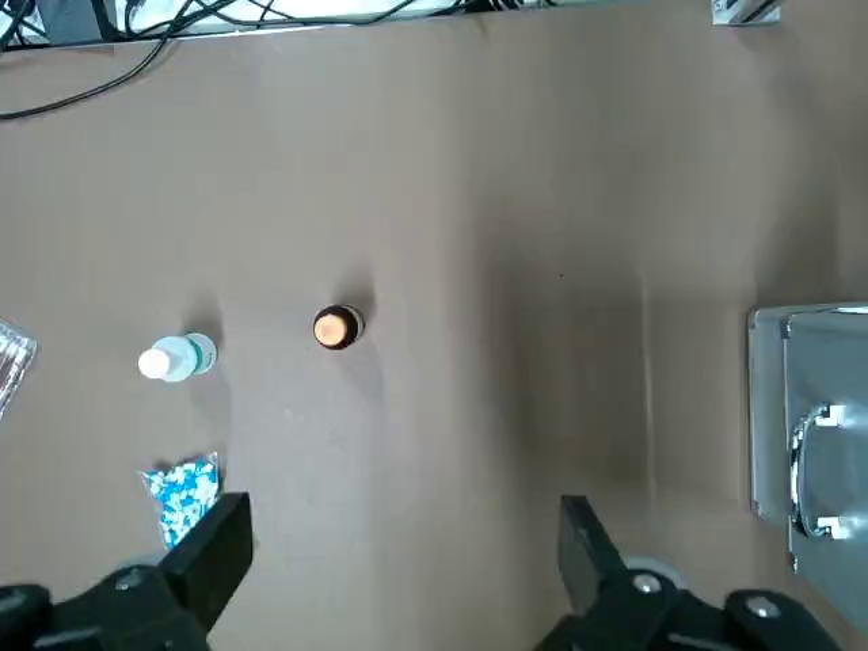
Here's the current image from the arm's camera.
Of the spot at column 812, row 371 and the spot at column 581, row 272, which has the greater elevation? The spot at column 812, row 371 is higher.
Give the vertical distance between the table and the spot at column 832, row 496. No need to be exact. Its height is 20 centimetres.
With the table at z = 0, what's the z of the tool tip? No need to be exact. The tips are 45 centimetres up.
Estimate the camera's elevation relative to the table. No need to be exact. The camera is at 60 centimetres.
